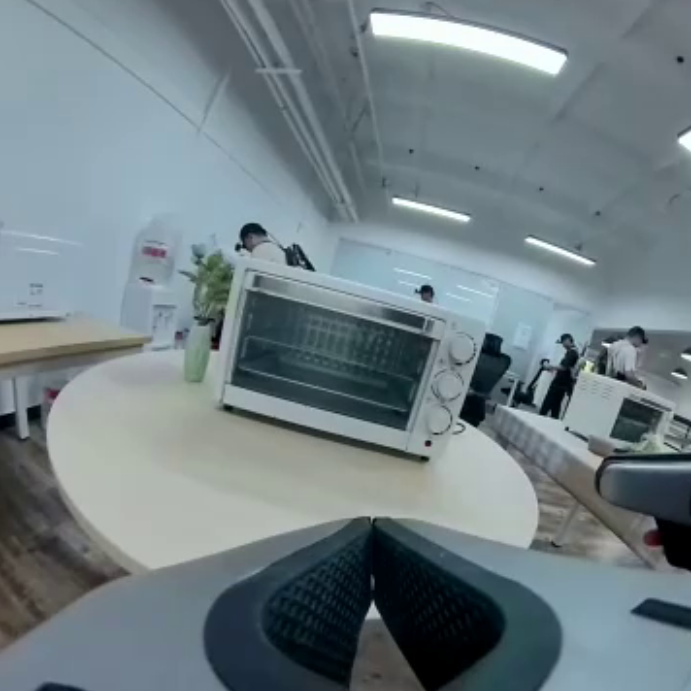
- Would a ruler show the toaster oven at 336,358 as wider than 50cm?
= No.
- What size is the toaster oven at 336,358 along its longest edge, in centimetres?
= 43.4
